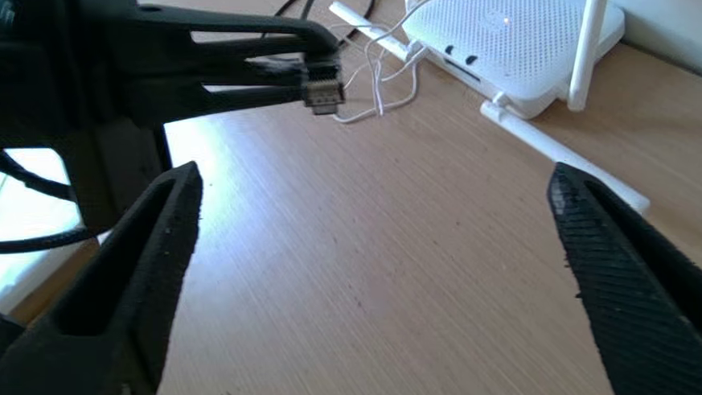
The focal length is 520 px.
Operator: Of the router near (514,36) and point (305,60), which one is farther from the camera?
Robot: The router near (514,36)
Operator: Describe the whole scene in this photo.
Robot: A wood-grain surface is seen from between two dark gripper jaws at the left and right edges. At the top right sits a white router with antennas, next to some thin white cable. Black gripper parts and dark cables fill the upper left, and bright light reflects off the surface nearby.
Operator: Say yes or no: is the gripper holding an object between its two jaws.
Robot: No, nothing is held.
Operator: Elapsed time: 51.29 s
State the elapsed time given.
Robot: The elapsed time is 51.29 s.
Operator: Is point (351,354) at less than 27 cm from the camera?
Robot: Nope
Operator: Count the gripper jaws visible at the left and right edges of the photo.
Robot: There are two gripper jaws.
